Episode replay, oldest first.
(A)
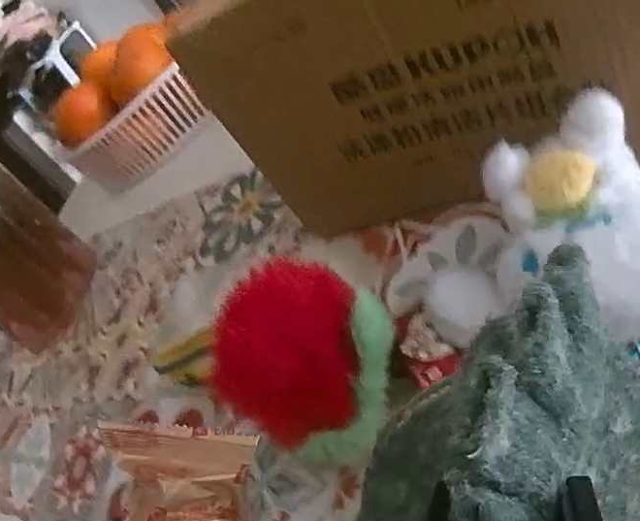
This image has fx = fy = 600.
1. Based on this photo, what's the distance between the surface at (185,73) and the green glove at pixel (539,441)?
24.5 cm.
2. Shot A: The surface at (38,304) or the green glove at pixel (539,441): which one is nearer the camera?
The green glove at pixel (539,441).
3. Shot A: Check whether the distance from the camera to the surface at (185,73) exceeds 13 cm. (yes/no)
Yes.
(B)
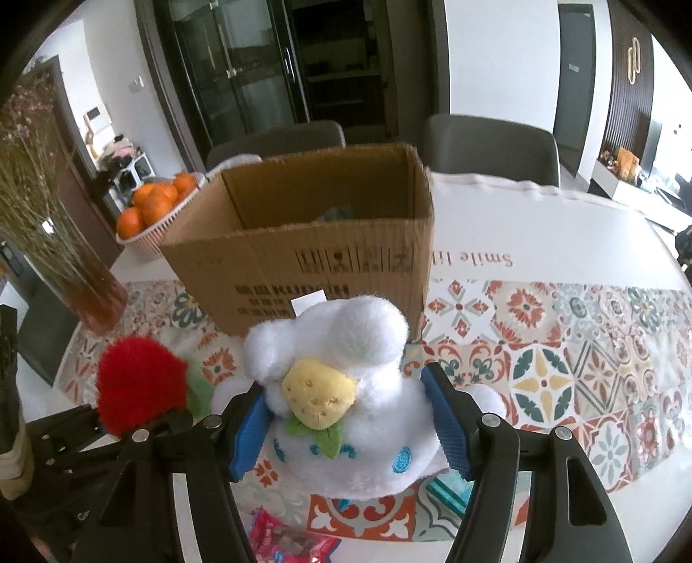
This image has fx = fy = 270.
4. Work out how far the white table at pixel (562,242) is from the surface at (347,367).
45.3 cm.
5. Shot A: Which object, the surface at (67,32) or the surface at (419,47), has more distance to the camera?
The surface at (67,32).
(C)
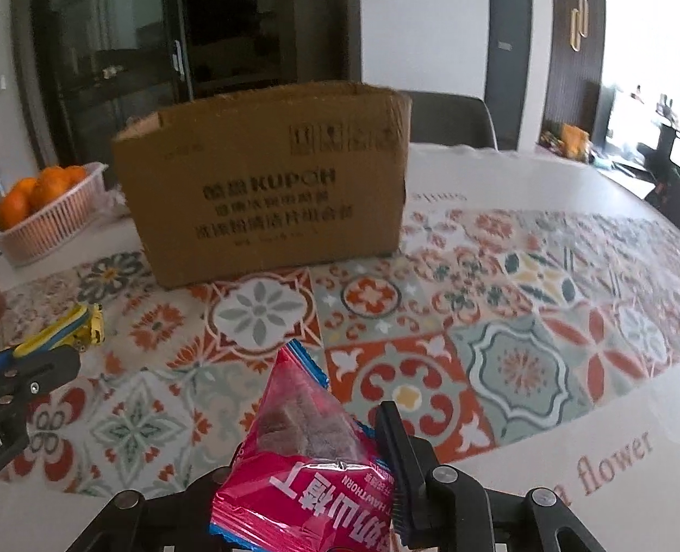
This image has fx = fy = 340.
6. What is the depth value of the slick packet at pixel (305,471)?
6.5 cm.
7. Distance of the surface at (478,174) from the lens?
52.7 cm.
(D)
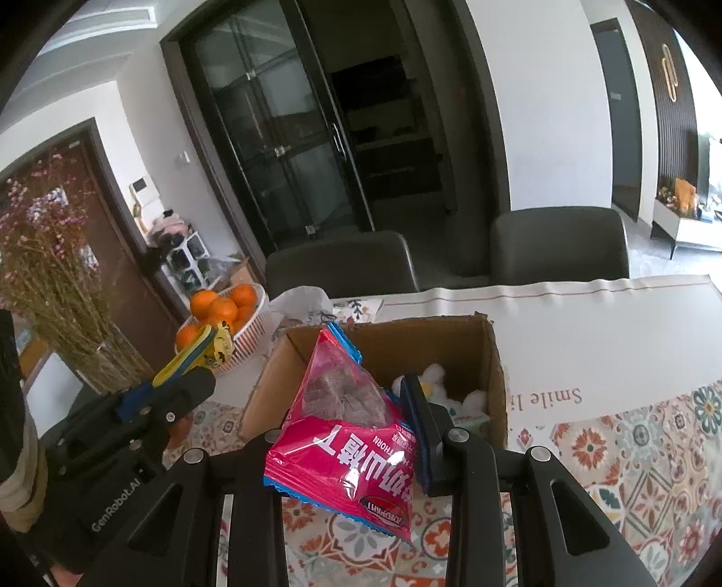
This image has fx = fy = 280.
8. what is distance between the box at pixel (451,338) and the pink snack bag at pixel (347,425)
22.6 cm.
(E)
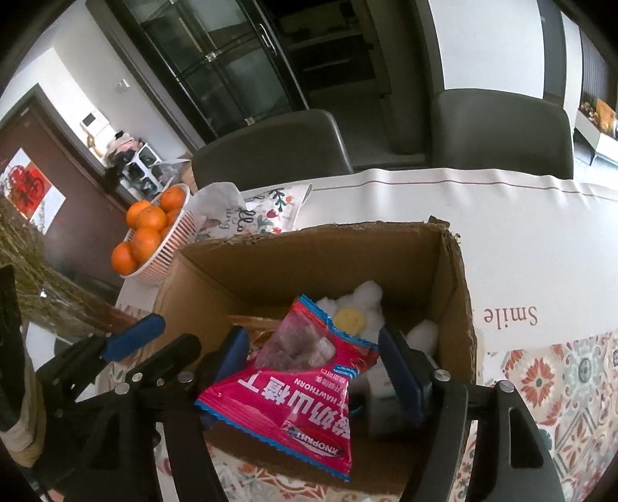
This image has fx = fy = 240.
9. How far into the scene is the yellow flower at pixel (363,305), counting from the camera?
19.1 cm.
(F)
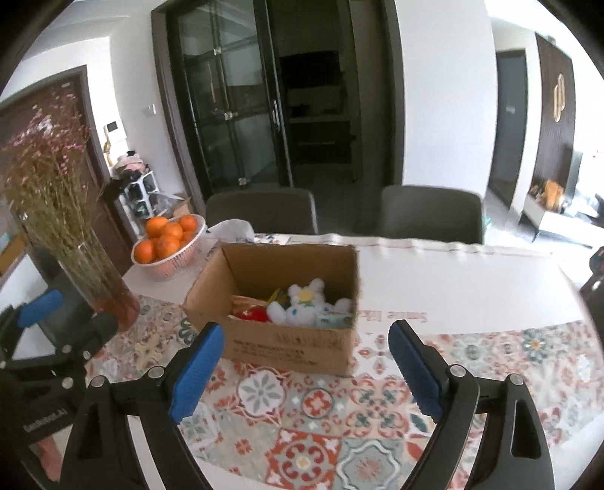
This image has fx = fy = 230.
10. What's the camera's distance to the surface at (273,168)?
152.1 cm.
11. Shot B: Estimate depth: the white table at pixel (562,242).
33.6 cm.
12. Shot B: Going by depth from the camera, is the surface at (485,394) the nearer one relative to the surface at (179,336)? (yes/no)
Yes.
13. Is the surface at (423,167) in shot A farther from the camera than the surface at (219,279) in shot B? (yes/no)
Yes.
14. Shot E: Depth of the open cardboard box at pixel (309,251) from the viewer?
17.1 cm.
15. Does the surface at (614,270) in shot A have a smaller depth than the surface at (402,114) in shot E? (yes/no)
Yes.
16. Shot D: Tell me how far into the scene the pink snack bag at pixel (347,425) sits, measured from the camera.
7.7 cm.
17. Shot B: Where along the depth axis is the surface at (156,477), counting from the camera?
4.8 cm.
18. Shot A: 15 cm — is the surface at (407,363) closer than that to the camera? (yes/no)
No.
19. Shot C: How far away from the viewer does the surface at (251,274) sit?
30.4 cm.
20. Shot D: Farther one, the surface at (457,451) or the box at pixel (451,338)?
The box at pixel (451,338).
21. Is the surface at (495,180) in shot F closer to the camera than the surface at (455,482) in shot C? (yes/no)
No.
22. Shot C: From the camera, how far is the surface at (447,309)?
26.5 cm.
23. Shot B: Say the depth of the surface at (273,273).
20.3 cm.
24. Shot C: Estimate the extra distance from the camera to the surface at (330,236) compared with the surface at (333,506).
23.1 cm.
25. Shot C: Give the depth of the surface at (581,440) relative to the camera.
16.3 cm.
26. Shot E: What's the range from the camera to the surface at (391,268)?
17.2 cm.
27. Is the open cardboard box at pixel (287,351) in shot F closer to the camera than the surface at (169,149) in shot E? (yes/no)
Yes.
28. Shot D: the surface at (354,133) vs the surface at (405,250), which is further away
The surface at (354,133).
